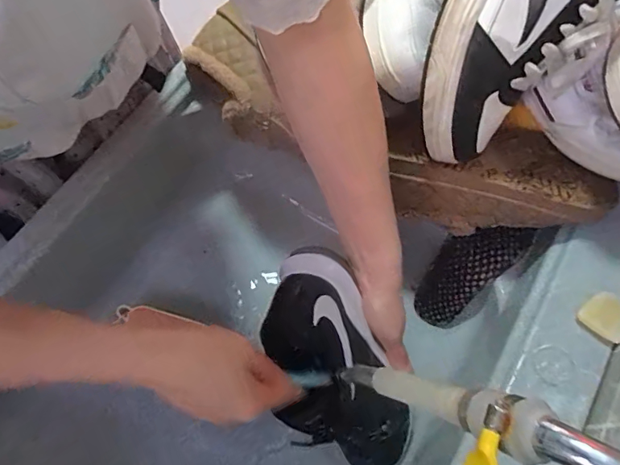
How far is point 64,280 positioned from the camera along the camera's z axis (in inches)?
20.48

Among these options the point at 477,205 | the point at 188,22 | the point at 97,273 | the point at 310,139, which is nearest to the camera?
the point at 310,139

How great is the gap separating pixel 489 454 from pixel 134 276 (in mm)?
483

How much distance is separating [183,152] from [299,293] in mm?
275

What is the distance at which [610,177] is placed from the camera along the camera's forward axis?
1.459 ft

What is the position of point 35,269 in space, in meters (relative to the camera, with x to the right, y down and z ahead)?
(-0.295, 0.040, 0.494)

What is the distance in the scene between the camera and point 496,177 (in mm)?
464

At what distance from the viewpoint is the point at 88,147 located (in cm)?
51.8

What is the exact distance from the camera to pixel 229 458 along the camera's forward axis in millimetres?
558

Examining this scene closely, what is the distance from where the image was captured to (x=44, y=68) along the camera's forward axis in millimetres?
253

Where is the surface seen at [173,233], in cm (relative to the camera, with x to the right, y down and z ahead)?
(-18.1, 0.1, 61.6)

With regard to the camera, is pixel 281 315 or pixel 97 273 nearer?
pixel 281 315

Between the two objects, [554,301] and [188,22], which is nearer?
[554,301]

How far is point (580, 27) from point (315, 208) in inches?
15.00

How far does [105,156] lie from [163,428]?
0.335 meters

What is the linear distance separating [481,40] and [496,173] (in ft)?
0.449

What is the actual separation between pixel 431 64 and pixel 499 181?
0.140m

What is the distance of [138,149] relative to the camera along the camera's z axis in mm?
571

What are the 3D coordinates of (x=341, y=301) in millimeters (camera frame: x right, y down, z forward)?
(29, 64, 432)

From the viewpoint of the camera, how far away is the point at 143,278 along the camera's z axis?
59.2 cm

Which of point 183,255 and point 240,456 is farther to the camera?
point 183,255

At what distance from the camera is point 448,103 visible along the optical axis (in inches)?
16.03

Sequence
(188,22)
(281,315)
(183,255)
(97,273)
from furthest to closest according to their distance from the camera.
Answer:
(188,22)
(183,255)
(97,273)
(281,315)
